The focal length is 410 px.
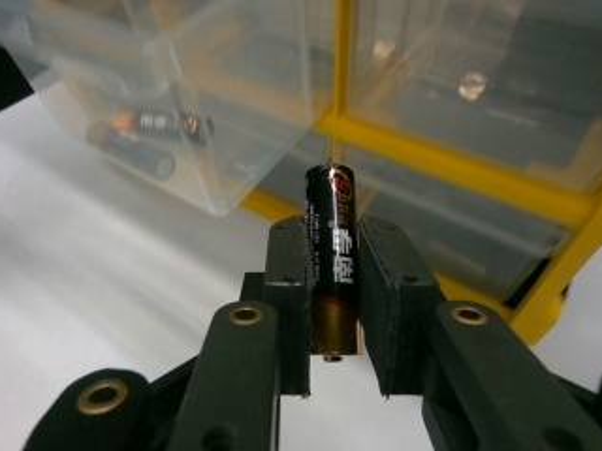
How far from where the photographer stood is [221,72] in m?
0.131

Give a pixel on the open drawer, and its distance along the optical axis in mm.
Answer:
(160,104), 125 mm

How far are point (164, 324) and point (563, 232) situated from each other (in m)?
0.235

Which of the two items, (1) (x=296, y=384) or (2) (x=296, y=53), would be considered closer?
(1) (x=296, y=384)

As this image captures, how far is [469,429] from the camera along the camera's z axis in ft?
0.213

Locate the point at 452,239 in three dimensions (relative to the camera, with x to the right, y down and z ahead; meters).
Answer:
(0.084, 0.008, 0.226)

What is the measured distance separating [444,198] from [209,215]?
0.198 metres

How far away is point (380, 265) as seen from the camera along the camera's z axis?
8.5cm

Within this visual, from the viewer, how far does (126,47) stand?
10.9cm

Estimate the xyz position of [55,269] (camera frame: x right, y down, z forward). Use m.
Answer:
(-0.187, 0.034, 0.307)

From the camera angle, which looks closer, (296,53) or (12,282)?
(296,53)

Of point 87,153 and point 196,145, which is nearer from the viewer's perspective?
point 196,145

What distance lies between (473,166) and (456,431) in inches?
5.51

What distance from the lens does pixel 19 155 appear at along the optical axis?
0.398 meters

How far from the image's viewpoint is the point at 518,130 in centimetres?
16.4

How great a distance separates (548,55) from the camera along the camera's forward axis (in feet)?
0.461

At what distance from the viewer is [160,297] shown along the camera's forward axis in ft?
0.941
